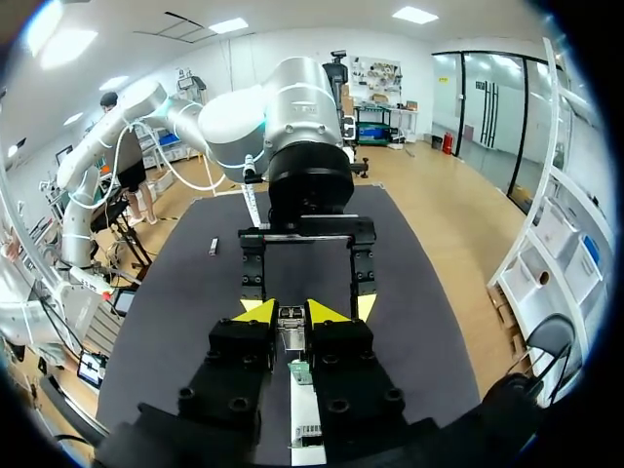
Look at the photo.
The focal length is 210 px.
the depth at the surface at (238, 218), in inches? Close to 22.6 in.
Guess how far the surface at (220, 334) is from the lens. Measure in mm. 70 mm from the camera.
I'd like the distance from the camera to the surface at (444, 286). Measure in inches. It's about 43.6 in away.
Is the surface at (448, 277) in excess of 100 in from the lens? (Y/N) N
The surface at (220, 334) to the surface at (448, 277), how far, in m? Around 1.573 m, point to point.
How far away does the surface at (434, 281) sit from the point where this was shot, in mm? Estimated at 340 mm.
